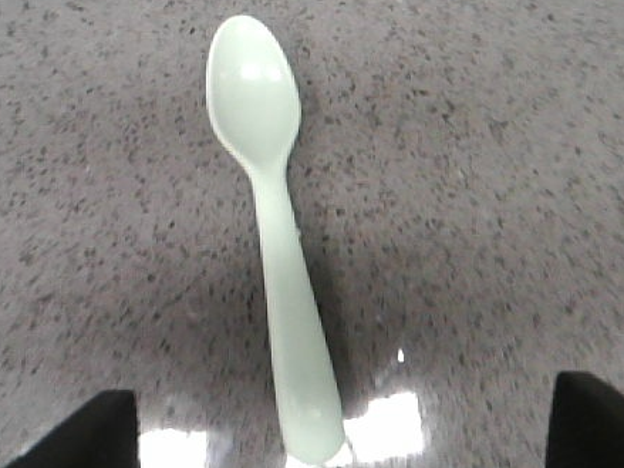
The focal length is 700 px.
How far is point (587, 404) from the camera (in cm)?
10.6
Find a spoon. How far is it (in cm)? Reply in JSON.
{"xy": [250, 87], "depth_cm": 24.8}
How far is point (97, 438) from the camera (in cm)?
9.4
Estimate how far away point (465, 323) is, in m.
0.26
